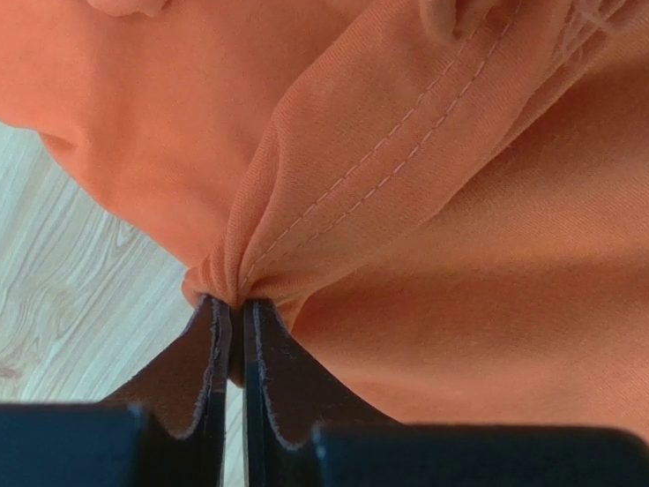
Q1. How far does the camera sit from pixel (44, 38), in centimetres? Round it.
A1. 17 centimetres

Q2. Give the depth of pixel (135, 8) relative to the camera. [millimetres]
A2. 159 millimetres

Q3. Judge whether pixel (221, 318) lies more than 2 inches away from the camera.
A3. yep

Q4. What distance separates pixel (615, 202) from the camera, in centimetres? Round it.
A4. 14 centimetres

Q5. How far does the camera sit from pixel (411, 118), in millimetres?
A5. 125 millimetres

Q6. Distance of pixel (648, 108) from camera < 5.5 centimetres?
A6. nope

